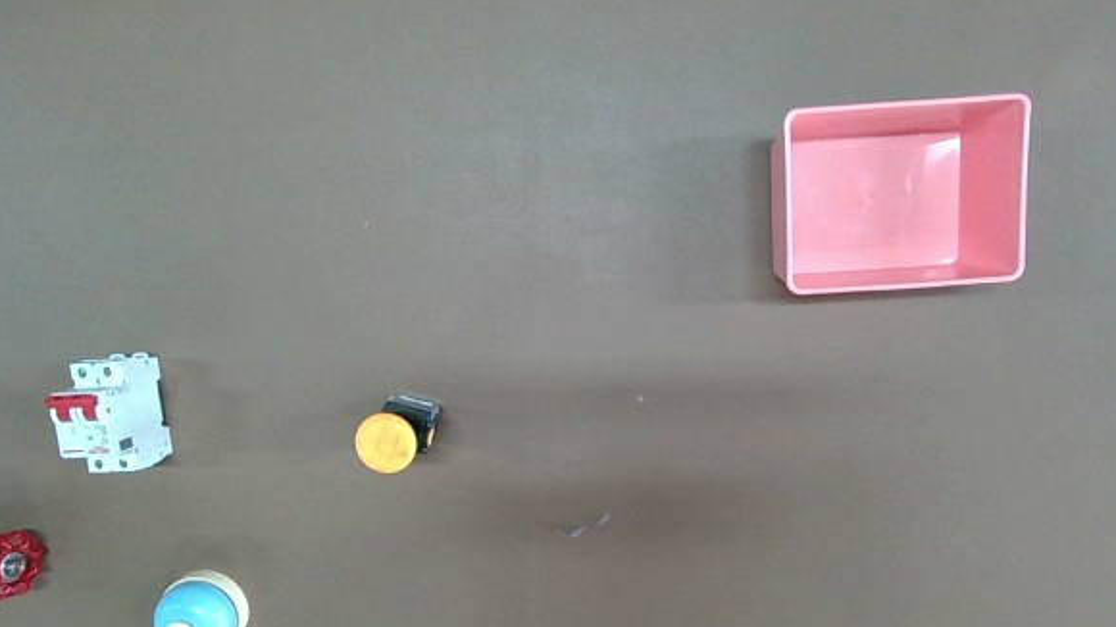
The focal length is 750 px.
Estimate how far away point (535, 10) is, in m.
0.492
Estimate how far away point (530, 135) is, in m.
0.507
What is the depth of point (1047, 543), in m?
0.556
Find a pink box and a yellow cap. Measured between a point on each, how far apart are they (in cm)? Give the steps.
Pink box: pixel (895, 195), depth ~ 51.0 cm
Yellow cap: pixel (385, 445), depth ~ 47.2 cm
Gap in the image plane ~ 38.0 cm
Depth gap = 51.0 - 47.2 = 3.8 cm
Straight-line distance = sqrt(gap in the image plane**2 + depth gap**2) = sqrt(38.0**2 + 3.8**2) = 38.2 cm
